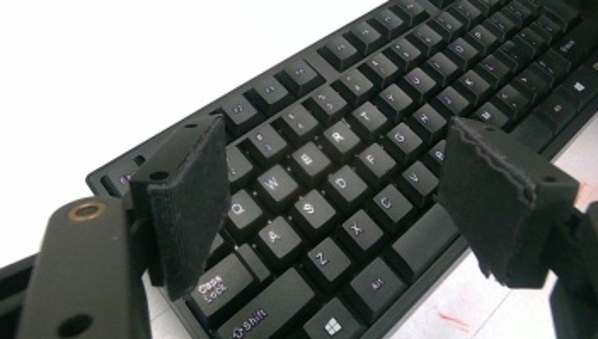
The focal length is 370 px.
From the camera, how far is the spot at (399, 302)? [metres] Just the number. 0.145
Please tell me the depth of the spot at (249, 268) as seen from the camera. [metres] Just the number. 0.142
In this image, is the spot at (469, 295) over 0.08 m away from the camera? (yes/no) yes
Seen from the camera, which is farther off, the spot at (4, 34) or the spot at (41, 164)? spot at (4, 34)
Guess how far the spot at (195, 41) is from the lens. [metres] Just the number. 0.221
